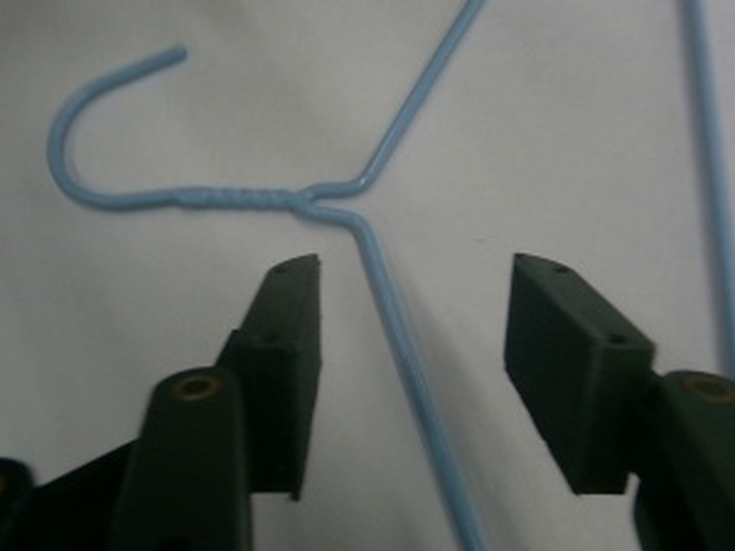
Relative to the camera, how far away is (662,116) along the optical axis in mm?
163

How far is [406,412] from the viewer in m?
0.139

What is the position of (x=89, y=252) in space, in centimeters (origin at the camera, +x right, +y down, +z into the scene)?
(-8.2, -0.7, 15.7)

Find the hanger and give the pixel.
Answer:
[239, 198]

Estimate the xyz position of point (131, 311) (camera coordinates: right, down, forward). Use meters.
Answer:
(-0.067, 0.010, 0.151)

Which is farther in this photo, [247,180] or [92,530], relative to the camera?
[247,180]

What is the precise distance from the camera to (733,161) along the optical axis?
15.7cm

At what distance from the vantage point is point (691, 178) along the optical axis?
15.6cm

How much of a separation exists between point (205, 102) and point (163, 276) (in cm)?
5.9

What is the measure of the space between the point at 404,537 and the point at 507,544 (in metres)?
0.025

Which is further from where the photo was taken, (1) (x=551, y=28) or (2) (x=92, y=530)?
(1) (x=551, y=28)

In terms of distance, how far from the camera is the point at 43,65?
178mm

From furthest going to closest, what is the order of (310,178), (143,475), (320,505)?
(310,178) → (320,505) → (143,475)

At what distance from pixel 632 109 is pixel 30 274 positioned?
18.8 centimetres

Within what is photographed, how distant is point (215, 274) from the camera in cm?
15.3

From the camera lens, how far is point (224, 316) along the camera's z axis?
14.9cm

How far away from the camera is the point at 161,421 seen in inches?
2.49

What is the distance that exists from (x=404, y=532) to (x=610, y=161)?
11.9 cm
